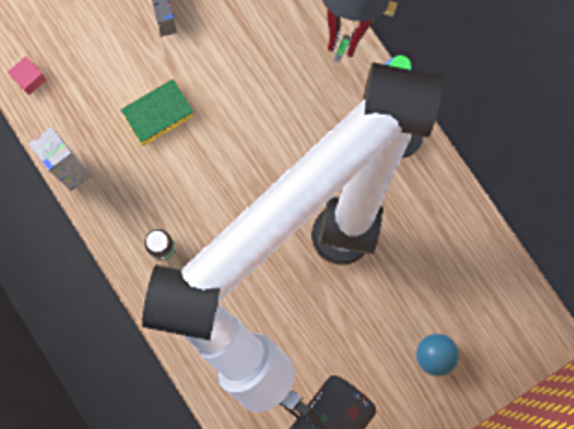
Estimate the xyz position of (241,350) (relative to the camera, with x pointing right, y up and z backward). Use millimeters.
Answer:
(-54, -161, -1174)

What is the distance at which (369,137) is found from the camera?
1.11m

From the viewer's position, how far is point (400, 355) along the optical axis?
5.185 feet

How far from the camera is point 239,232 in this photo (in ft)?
3.67

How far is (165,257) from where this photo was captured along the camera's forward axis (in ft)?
5.08

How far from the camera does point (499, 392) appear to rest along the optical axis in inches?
62.22

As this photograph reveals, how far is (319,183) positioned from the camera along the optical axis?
3.654 ft

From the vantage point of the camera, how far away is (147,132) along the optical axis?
1575 mm

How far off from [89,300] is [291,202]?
1.43 m

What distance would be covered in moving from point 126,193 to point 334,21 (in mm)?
536

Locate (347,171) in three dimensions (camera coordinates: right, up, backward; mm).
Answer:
(68, 49, -1119)

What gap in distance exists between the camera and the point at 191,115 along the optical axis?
1.60 metres

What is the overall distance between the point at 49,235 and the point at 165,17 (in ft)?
3.44

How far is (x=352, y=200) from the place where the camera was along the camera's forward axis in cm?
133.7

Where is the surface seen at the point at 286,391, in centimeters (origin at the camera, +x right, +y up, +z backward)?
(-0.1, -21.7, -122.1)
